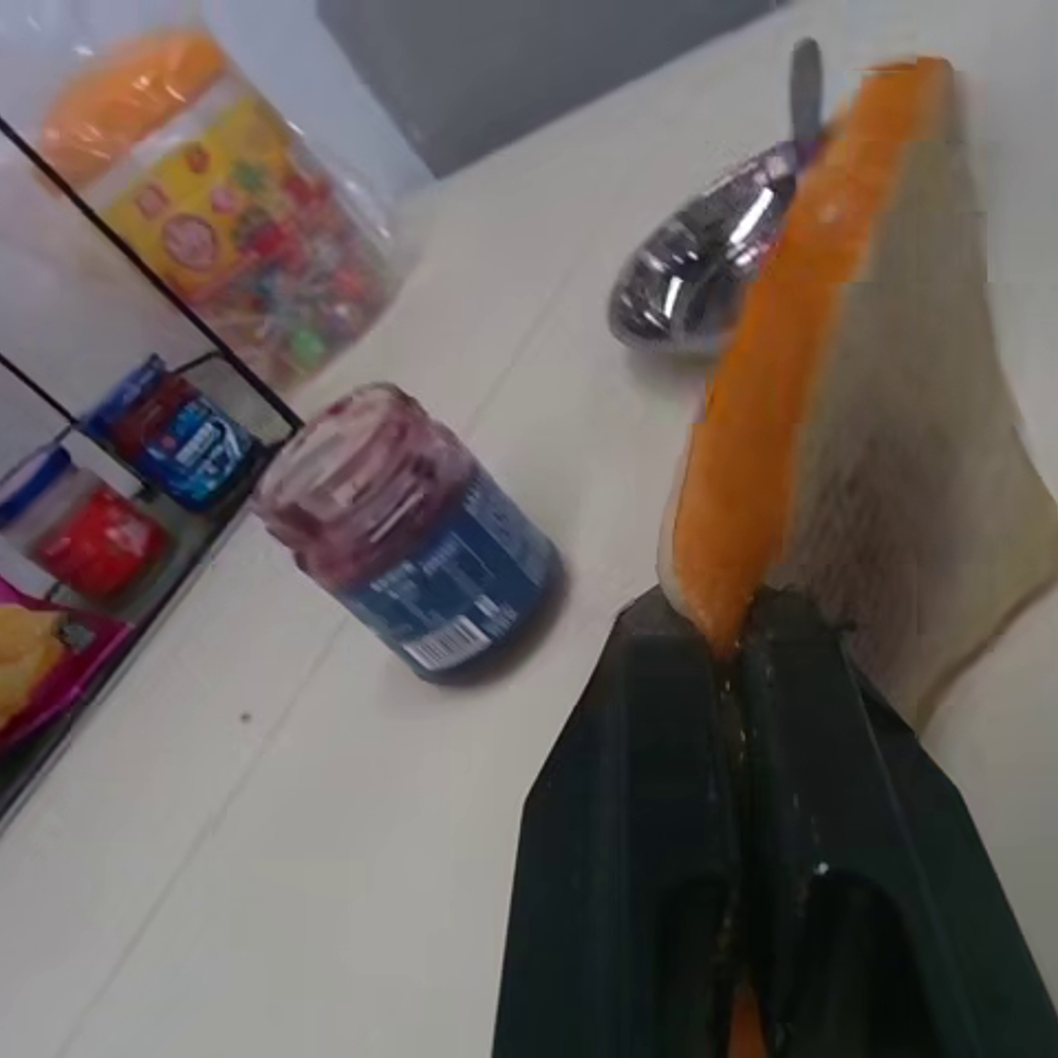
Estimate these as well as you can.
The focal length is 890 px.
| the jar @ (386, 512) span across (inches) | 2.0 |
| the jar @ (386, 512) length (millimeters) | 82 |
